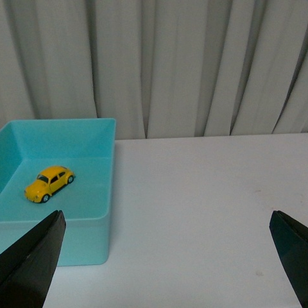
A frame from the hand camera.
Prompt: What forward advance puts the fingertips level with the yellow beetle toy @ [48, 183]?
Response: 11.5 inches

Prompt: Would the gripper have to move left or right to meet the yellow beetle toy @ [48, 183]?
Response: left

